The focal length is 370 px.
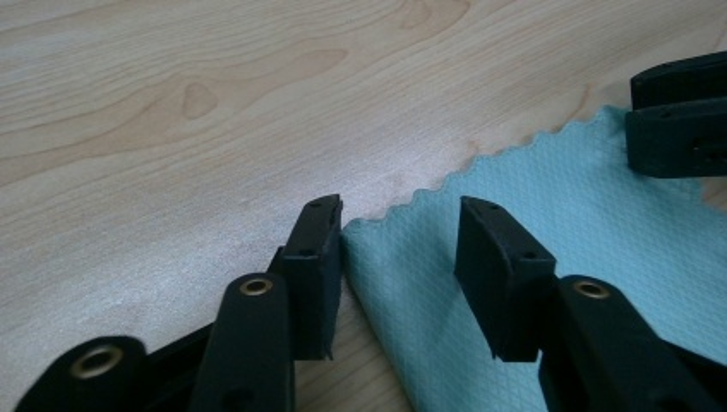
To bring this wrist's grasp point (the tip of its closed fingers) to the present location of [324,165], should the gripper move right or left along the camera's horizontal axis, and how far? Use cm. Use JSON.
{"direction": "left", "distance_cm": 2.2}

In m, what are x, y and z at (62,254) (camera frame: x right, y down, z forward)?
(-0.083, 0.013, 0.101)

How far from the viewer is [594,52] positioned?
166mm

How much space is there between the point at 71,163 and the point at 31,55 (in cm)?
4.7

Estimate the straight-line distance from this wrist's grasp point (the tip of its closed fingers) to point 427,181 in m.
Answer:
0.02

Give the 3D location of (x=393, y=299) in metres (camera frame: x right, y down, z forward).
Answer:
(0.007, 0.022, 0.089)

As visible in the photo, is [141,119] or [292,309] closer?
[292,309]

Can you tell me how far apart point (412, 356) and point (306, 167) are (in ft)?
0.22

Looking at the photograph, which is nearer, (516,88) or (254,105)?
(254,105)

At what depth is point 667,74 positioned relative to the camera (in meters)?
0.13

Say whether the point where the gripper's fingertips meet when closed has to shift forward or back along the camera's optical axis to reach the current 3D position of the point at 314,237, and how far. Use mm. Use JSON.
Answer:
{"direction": "back", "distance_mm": 37}

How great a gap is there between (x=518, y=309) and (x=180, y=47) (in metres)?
0.14

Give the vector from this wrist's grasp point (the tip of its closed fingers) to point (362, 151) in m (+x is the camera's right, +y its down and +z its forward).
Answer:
(-0.010, -0.026, 0.014)

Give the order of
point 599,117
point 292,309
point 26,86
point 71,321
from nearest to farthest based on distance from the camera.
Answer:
point 292,309, point 71,321, point 26,86, point 599,117

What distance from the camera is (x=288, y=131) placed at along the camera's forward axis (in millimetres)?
127

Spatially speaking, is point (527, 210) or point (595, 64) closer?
point (527, 210)

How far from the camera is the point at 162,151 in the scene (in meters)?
0.12

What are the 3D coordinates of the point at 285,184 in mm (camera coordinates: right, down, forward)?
(-25, -7, 119)

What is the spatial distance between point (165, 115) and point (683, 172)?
173 millimetres

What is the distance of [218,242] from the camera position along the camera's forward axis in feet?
0.35

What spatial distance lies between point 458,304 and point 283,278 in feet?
0.15

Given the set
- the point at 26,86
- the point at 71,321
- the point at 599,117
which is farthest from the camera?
the point at 599,117

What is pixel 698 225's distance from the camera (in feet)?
0.39

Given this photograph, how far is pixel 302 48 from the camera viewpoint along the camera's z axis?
0.14 metres

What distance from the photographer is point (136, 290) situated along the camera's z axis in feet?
0.33

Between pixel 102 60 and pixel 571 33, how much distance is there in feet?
0.64

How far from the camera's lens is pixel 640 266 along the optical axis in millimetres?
105
